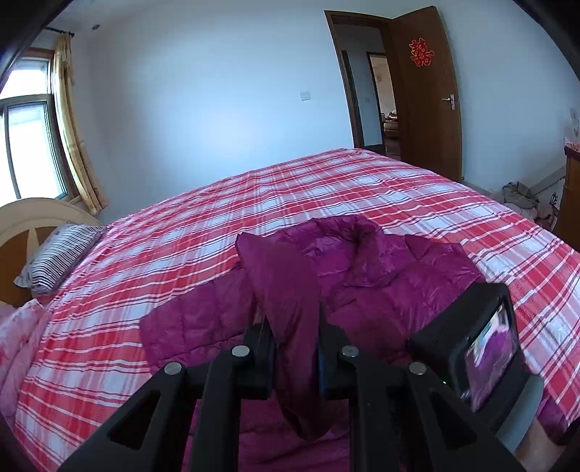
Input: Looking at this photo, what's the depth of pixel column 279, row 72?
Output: around 1.574 metres
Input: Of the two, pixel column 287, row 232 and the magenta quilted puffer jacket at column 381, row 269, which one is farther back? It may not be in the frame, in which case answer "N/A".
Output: pixel column 287, row 232
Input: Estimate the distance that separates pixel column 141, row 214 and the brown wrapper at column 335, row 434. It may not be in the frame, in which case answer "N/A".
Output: N/A
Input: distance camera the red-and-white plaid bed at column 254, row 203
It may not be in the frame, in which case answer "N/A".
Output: around 0.693 metres
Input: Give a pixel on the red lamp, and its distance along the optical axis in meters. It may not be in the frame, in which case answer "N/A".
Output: N/A
